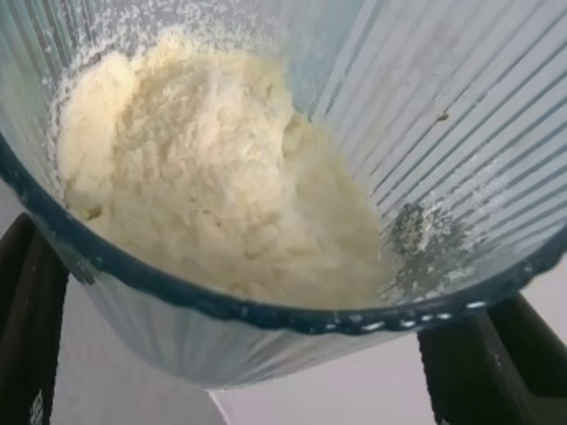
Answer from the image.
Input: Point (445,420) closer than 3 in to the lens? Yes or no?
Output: no
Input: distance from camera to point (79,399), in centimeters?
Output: About 42.3 cm from the camera.
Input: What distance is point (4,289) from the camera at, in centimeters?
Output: It's about 8.5 cm away.
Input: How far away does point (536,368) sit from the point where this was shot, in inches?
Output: Its depth is about 3.6 in.
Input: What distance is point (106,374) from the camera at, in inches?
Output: It's 18.3 in away.
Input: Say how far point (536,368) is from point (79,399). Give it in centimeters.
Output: Estimated: 41.6 cm.
